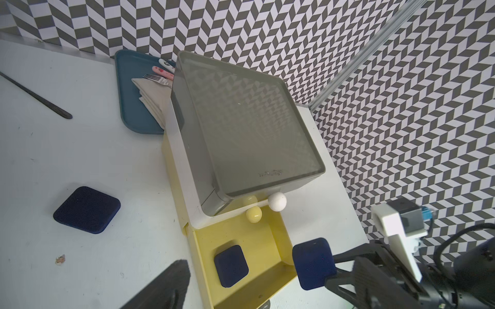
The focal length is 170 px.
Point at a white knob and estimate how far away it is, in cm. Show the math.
Pixel: (277, 200)
Edges: (269, 206), (286, 197)
Span in pixels = sqrt((286 - 269)**2 + (206 - 197)**2) = 19 px
True span ~ 3.0 cm
Distance = focal length * true span / span in pixels = 170 * 3.0 / 19 = 26.8 cm
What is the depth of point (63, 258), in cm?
24.4
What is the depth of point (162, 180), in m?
0.354
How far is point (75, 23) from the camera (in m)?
0.339
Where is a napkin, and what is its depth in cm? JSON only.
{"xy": [155, 92], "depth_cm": 39.3}
